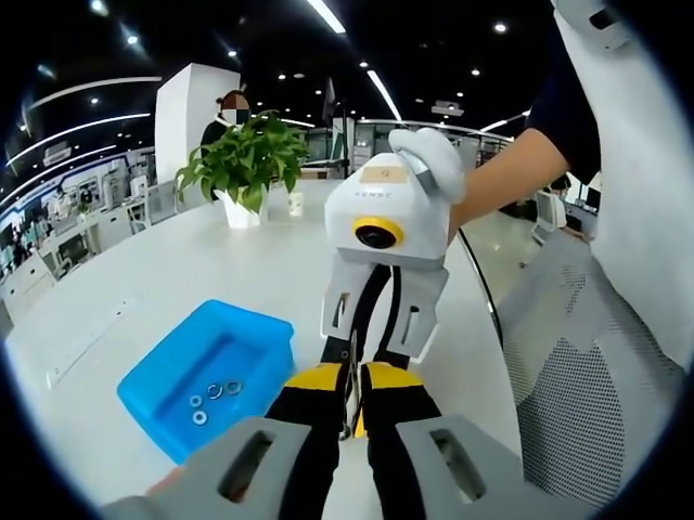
The potted plant located at [244, 163] lies at a distance from the tweezers located at [354, 349] of about 0.490 metres.
The direct distance between the spot at pixel [258, 152] and the spot at pixel [183, 249] works out to 0.327 metres.
Between the potted plant located at [244, 163] and the tweezers located at [354, 349], the object deeper in the scene is the potted plant.
Measured from the camera, the spot at pixel [183, 249] is 0.496 metres away.
Comparing the spot at pixel [435, 213] with the spot at pixel [346, 278], the object at greater depth is the spot at pixel [346, 278].
